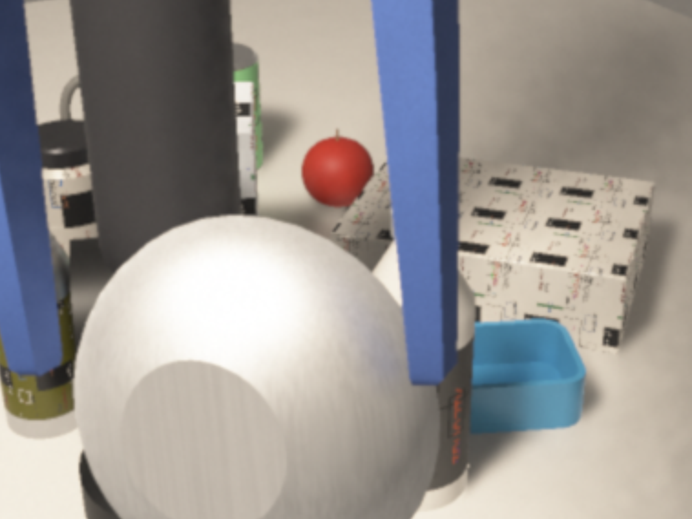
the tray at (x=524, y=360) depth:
0.864 m
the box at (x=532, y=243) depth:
0.893 m
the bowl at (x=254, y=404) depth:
0.234 m
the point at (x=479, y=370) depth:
0.857 m
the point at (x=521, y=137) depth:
1.212 m
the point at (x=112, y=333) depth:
0.248 m
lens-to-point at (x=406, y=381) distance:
0.240 m
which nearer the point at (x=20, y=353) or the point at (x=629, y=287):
the point at (x=20, y=353)
